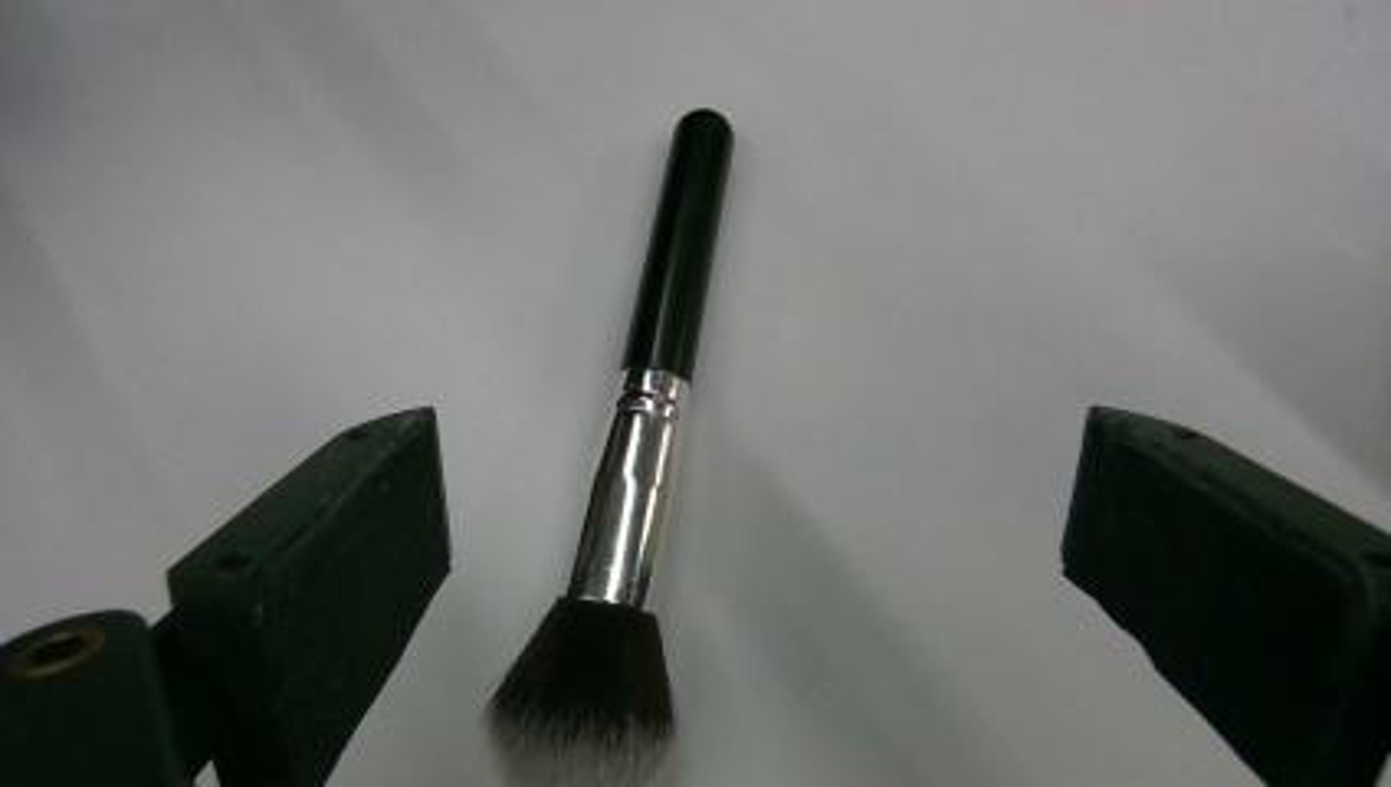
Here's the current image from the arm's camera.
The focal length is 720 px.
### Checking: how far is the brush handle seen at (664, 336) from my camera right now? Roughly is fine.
Depth: 16 cm.

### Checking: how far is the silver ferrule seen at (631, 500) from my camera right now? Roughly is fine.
Depth: 15 cm.

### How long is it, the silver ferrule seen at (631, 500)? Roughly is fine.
It's about 5 cm long.

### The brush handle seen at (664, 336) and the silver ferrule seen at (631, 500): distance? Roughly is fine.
approx 4 cm

